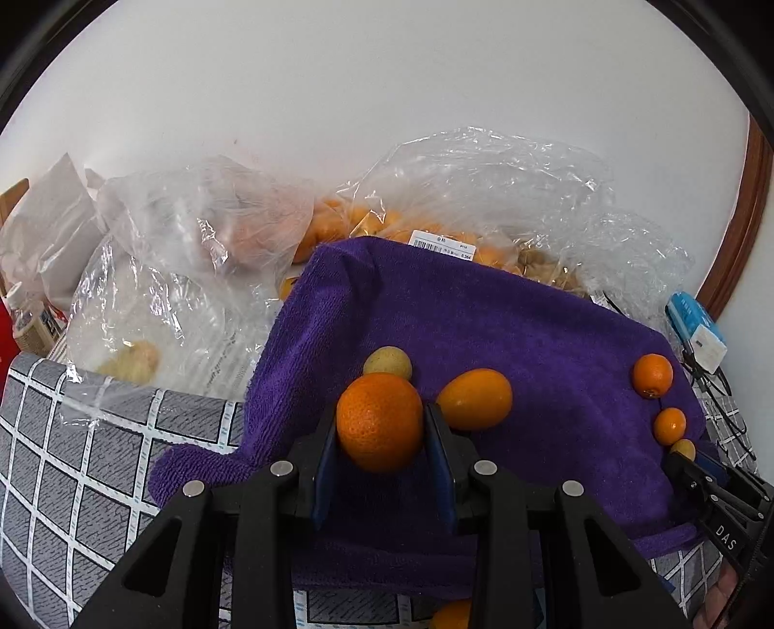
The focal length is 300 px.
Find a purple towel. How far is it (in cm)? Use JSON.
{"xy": [579, 422], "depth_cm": 16.0}
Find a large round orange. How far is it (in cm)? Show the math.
Location: (380, 409)
Endpoints: (336, 423), (421, 421)
Apparent size = √((421 − 336)² + (423 − 421)²) = 85 px
Physical size ≈ 3.0 cm
Distance = focal length × physical size / apparent size = 300 × 3.0 / 85 = 10.6 cm
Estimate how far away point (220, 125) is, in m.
0.253
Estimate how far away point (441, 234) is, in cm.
25.2
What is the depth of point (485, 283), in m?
0.219
